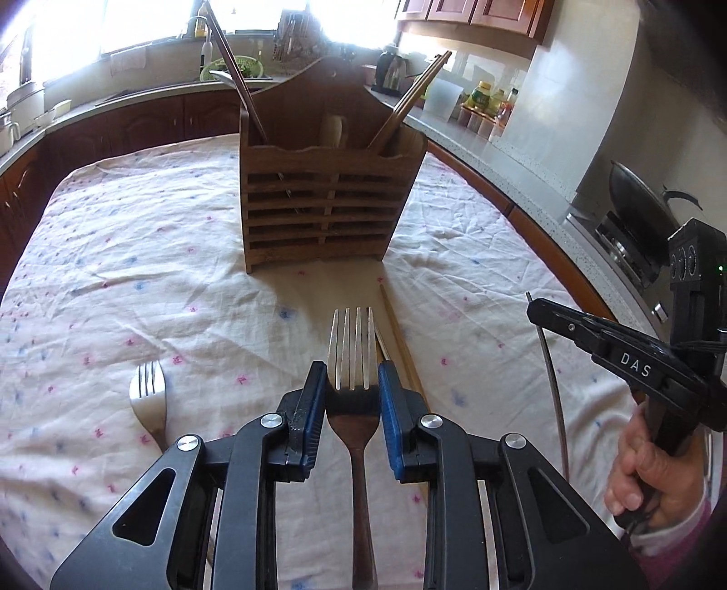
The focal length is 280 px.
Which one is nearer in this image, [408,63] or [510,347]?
[510,347]

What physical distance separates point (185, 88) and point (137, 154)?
721 millimetres

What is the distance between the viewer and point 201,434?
0.471ft

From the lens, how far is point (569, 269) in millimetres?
389

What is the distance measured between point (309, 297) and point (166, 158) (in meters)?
0.370

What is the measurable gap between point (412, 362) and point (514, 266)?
9.90 inches

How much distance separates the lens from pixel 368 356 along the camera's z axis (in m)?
0.125

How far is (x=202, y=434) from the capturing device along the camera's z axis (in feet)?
0.472

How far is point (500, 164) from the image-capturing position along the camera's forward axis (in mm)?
595

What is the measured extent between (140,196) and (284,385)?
12.72 inches

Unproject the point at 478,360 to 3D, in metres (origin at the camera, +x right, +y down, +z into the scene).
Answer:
(0.117, 0.057, 0.231)

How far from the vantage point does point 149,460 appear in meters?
0.119

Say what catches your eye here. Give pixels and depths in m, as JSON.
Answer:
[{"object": "fork", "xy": [354, 359], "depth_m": 0.125}, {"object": "wooden utensil holder", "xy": [325, 204], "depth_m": 0.216}, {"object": "flowered tablecloth", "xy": [136, 282], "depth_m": 0.201}]

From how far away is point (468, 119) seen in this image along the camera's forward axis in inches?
34.32

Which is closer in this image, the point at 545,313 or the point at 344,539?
the point at 344,539

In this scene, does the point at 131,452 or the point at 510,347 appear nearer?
the point at 131,452

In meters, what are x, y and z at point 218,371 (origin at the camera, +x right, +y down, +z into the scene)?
(-0.091, 0.051, 0.175)

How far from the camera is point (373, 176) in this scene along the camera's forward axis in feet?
0.693
